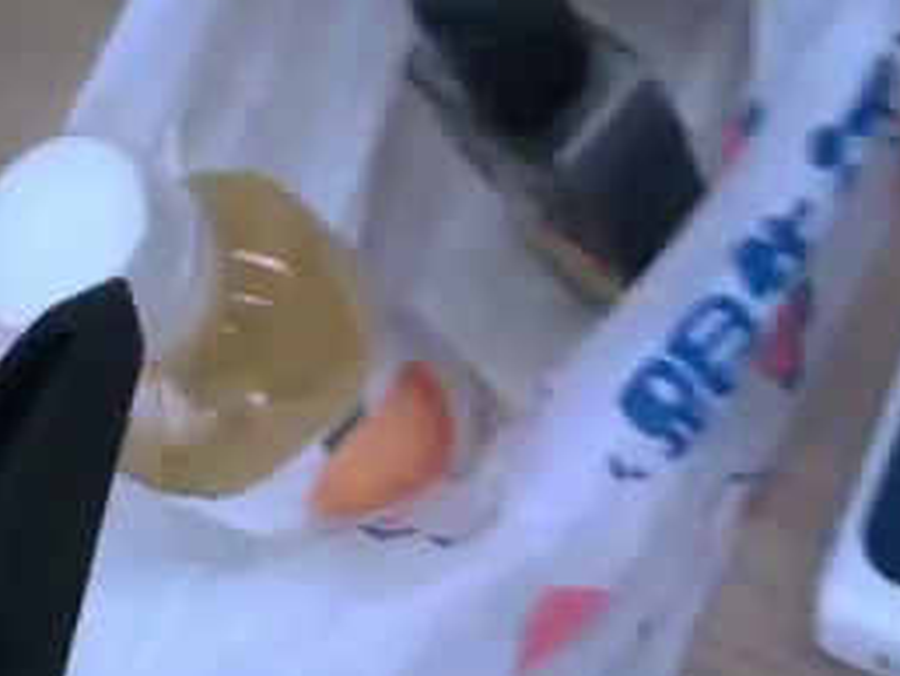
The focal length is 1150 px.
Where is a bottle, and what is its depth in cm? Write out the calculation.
Position in the image: (313, 422)
Endpoints: (30, 154), (406, 531)
Size in pixels = √((406 - 30)² + (531 - 154)²) = 532 px
Actual size ≈ 10.5 cm
Depth = focal length · actual size / size in pixels = 1150 · 10.5 / 532 = 22.7 cm
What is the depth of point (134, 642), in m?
0.26
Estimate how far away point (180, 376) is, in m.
0.21
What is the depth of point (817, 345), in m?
0.29
